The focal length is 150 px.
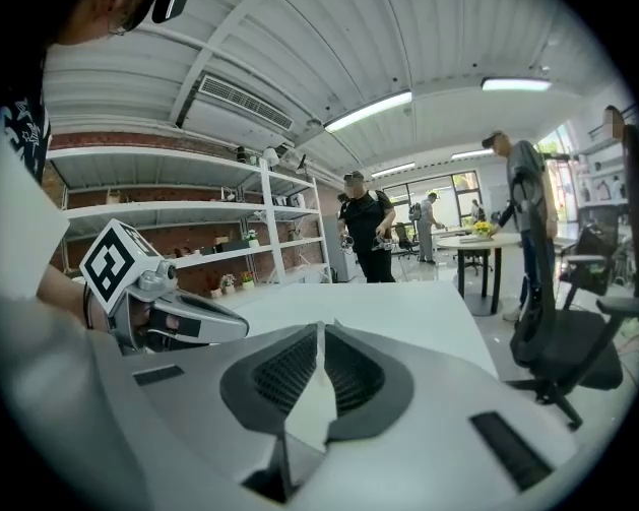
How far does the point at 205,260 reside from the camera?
3.355ft

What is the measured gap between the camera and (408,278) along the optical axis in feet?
9.226

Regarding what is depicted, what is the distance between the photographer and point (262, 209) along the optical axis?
58.84 inches

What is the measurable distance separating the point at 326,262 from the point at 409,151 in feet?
10.981

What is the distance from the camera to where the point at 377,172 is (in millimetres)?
3772

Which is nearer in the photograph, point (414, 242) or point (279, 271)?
point (279, 271)

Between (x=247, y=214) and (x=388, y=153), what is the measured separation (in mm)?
3654

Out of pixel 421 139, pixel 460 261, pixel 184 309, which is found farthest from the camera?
pixel 421 139

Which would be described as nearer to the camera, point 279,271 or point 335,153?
point 279,271

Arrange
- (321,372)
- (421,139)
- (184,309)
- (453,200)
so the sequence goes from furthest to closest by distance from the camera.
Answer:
1. (453,200)
2. (421,139)
3. (321,372)
4. (184,309)

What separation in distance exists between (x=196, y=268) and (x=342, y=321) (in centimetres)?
175.2

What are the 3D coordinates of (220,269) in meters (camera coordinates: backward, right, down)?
(-1.666, -1.185, 0.175)

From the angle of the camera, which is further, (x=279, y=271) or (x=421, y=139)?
(x=421, y=139)

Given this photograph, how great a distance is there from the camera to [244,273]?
5.064ft

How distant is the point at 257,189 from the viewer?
6.683 ft

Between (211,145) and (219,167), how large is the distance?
88.0 cm

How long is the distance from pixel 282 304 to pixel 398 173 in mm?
5720

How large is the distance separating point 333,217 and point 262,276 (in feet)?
6.118

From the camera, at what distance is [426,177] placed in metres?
4.139

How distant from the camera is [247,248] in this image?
1.328 m

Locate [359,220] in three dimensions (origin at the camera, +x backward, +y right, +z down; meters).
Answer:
(-1.548, 0.413, -0.360)

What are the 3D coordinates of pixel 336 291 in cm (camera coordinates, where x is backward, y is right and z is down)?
(-66.2, 7.6, 15.7)

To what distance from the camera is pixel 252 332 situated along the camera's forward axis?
406 mm
